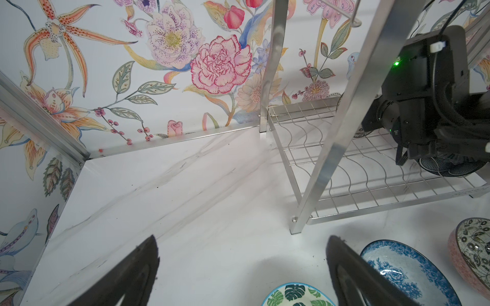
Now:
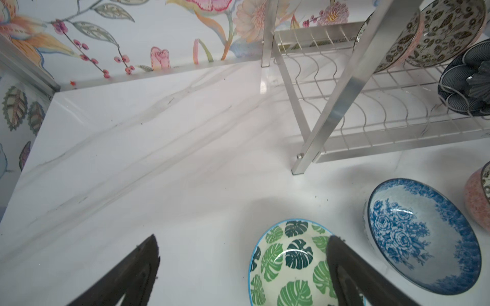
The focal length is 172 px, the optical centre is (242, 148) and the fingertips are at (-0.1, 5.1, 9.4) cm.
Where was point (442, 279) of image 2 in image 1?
out of view
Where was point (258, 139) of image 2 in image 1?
[259, 199]
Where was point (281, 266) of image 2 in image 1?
out of view
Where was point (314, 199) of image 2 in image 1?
[312, 259]
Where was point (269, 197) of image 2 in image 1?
[271, 258]
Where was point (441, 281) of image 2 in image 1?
out of view
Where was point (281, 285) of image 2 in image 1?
out of view
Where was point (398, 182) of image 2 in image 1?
[383, 243]
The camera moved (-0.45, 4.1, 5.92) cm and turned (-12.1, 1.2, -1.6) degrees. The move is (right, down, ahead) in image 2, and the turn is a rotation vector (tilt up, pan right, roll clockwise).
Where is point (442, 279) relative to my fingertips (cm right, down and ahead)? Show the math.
Match in image 1: out of view, so can't triangulate
Depth by eye ≈ 19.5 cm
Right of the camera ≈ 22.6 cm
Down from the camera ≈ 13.9 cm
Offset = (right, down, depth) − fingertips = (22.6, 13.9, 19.5) − (-0.1, 5.1, 9.4) = (22.7, 8.8, 10.1) cm
Is that point where the fingertips would close? no
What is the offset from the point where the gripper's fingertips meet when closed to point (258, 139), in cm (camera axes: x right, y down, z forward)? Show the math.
Match in image 1: (259, 199)
Lens distortion: small, but non-square pixels can throw off triangulation
Depth by eye ≈ 33.2 cm
Right of the camera = (x − centre x) × depth / focal length = (258 − 242) × 33.2 / 172 = 3.1 cm
Down from the camera = (y − centre y) × depth / focal length = (139 − 148) × 33.2 / 172 = -1.7 cm
Offset = (right, down, depth) − fingertips = (3.1, -1.7, 33.2) − (-0.1, 5.1, 9.4) = (3.2, -6.8, 23.8) cm
Is that point where the fingertips would close? no
